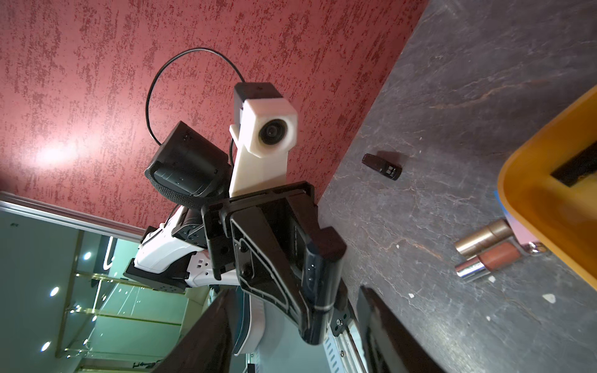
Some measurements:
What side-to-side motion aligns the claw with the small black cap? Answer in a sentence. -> The lateral shift required before the jaws line up with the small black cap is 18.3 cm right.
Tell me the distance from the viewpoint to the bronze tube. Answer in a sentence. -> The z-distance from the camera to the bronze tube is 27.2 cm.
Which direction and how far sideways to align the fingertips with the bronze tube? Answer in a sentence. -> Lining my fingers up with the bronze tube takes a sideways move of 24.7 cm right.
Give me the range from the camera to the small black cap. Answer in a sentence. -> Looking through the camera, the small black cap is about 44.8 cm away.
